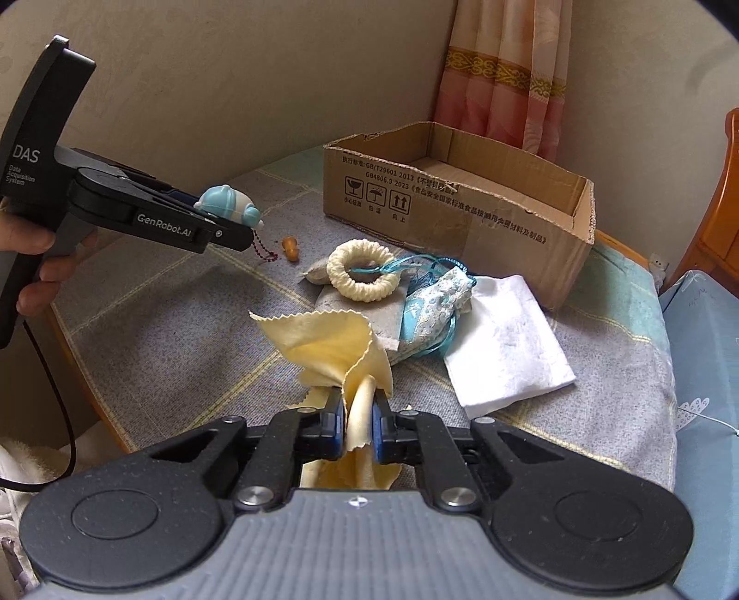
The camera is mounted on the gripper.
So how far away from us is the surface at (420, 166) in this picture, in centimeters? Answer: 43.2 centimeters
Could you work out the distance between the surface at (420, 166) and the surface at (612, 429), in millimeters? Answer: 388 millimeters
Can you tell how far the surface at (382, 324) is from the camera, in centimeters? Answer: 19.8 centimeters
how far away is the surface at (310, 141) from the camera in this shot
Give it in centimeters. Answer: 50.5 centimeters
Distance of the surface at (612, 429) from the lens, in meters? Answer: 0.185 meters
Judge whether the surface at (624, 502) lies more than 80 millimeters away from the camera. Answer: no
